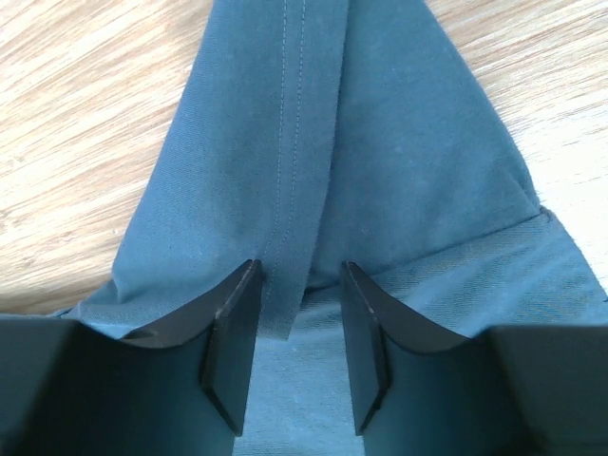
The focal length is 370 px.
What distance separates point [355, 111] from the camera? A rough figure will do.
About 13 cm.

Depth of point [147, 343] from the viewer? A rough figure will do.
About 7 cm.

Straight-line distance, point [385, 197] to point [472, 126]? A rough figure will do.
About 4 cm.

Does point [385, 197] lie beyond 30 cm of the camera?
No.

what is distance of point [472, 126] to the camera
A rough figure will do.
About 12 cm.

